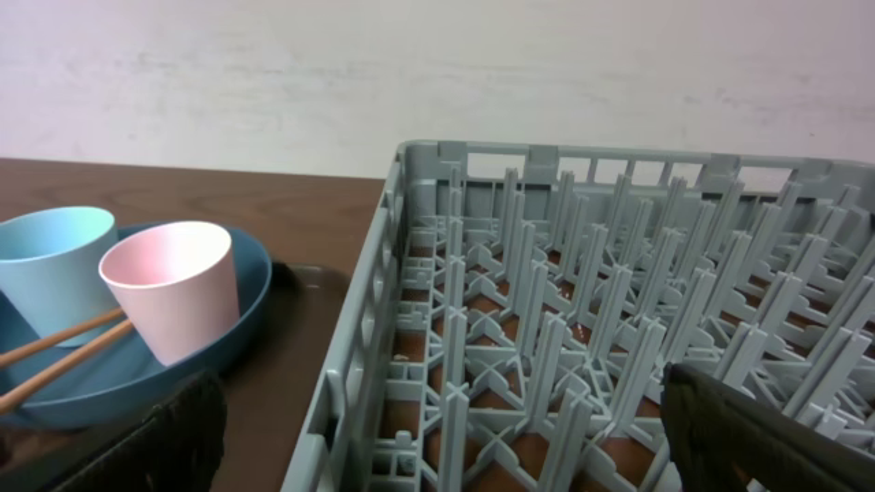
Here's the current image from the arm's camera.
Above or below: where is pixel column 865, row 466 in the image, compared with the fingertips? below
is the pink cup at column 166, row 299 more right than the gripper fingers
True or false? false
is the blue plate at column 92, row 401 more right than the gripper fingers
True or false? false
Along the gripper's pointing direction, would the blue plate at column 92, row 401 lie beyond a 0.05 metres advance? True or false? true
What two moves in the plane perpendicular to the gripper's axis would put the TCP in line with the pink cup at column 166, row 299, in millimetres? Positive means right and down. -158, 66
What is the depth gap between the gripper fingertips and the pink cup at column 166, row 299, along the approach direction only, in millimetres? 149
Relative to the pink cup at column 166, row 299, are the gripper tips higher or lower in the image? lower
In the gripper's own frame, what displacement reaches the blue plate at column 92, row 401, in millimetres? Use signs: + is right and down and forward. -183, 102, 105
